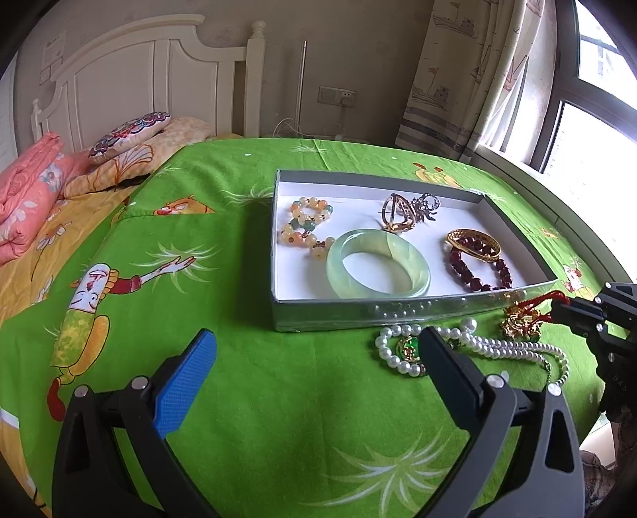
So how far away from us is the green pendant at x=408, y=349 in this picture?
It's about 0.139 m away.
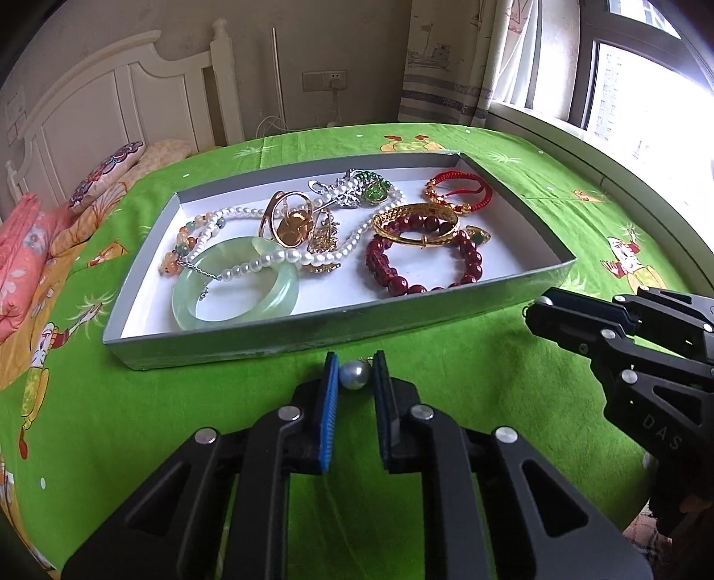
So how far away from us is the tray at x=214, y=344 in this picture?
It's about 0.117 m away.
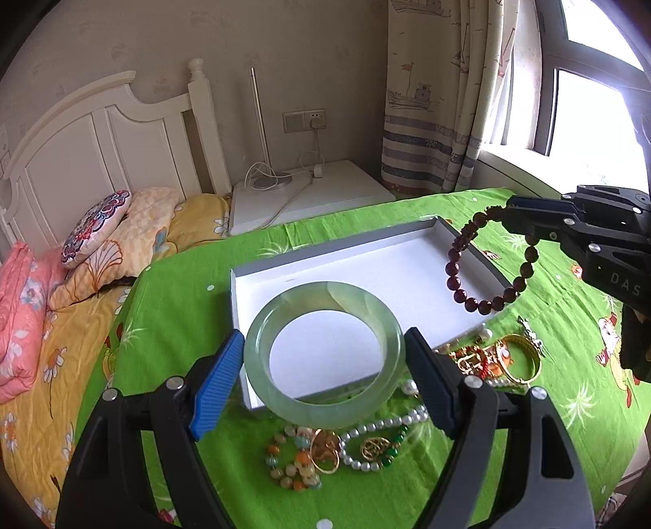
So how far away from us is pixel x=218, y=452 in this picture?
It's about 0.156 m away.
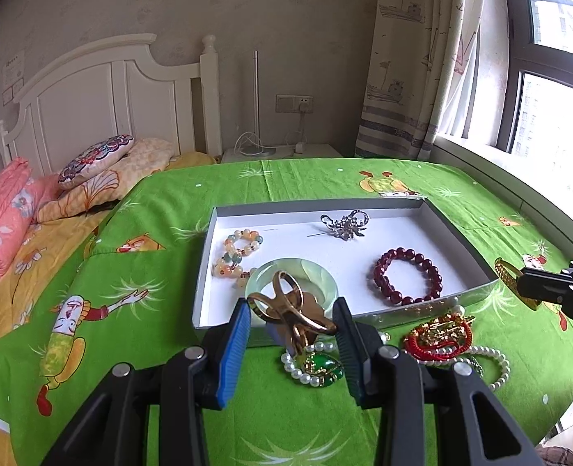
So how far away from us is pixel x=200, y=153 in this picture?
It's about 1.065 m away.
